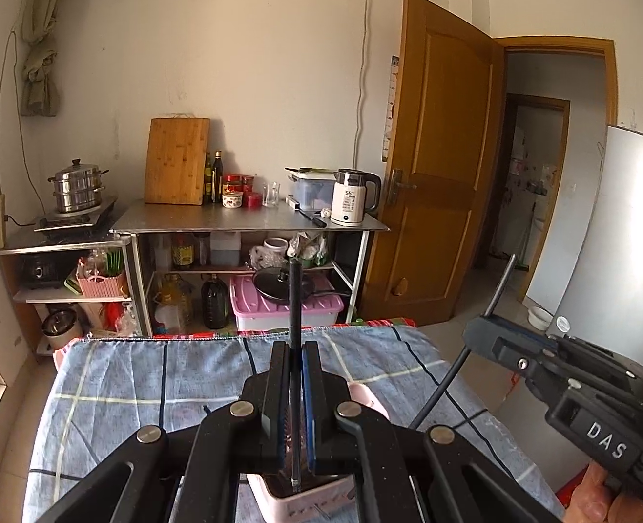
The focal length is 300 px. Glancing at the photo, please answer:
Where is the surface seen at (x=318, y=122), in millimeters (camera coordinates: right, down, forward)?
(-5, -752, 1507)

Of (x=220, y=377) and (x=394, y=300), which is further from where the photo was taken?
(x=394, y=300)

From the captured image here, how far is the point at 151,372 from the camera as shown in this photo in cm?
44.0

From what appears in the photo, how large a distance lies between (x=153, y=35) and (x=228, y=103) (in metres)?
0.592

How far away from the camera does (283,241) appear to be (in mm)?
1628

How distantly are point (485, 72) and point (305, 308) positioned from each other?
5.496 ft

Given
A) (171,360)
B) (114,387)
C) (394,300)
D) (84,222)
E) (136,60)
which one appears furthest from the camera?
(394,300)

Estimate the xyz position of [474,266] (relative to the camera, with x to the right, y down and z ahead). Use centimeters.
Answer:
(172.2, 4.5, 305.8)

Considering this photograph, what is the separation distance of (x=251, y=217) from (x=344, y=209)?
408 mm

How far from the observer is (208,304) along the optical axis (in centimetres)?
157.2

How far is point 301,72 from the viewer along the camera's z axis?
1360 mm

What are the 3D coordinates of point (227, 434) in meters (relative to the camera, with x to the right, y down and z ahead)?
(-0.024, 0.045, 0.066)

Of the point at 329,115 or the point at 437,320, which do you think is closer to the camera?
the point at 329,115

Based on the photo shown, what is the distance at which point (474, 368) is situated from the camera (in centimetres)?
156.9

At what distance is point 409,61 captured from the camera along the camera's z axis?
115.8 cm

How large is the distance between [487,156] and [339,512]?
185.2 centimetres

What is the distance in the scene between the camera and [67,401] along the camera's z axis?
322 millimetres

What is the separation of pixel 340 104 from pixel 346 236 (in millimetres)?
742

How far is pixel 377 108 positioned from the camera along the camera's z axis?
1577 mm

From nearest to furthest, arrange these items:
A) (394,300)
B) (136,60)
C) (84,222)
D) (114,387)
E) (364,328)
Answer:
(114,387) → (364,328) → (84,222) → (136,60) → (394,300)

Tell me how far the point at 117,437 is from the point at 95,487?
1.353 ft

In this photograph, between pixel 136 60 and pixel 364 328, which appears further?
pixel 136 60

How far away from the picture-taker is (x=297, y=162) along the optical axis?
1.556 metres
